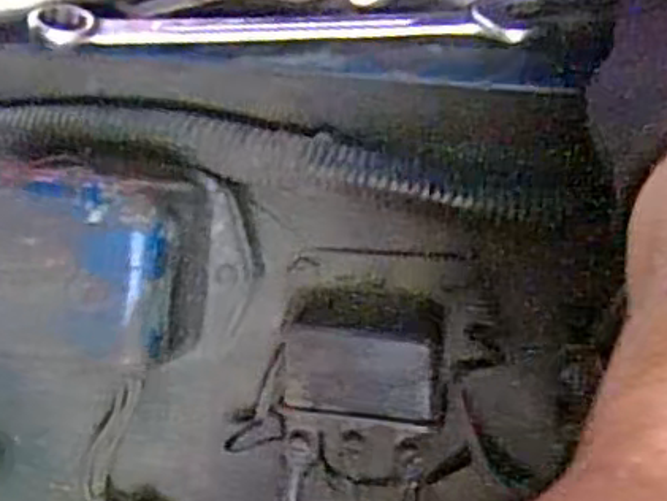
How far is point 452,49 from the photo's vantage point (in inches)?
11.31

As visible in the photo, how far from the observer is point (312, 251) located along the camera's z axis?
0.30 meters

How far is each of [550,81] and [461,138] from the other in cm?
3.2

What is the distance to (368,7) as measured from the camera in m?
0.32

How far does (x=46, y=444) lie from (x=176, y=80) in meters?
0.14

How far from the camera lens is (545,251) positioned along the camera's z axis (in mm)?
274

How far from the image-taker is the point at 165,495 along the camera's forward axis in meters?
0.31

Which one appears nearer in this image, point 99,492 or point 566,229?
point 566,229

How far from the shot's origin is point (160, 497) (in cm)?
30.5

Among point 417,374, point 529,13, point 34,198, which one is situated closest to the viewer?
point 34,198

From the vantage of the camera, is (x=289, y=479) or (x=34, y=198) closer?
(x=34, y=198)

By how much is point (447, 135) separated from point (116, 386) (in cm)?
14.1

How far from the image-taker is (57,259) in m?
0.23

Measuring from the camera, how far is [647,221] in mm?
183

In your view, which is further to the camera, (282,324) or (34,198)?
(282,324)

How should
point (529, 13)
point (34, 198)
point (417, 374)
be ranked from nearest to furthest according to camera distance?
point (34, 198)
point (417, 374)
point (529, 13)

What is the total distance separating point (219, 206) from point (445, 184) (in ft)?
0.24

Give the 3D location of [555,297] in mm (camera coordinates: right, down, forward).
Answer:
(67, 14, 271)

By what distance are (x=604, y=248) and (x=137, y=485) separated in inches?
6.86

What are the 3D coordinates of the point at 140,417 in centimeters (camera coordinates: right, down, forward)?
(-6.7, 5.8, 30.4)

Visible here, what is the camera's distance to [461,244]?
0.935ft

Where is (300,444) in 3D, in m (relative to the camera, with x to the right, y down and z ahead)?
(-0.010, 0.060, 0.273)
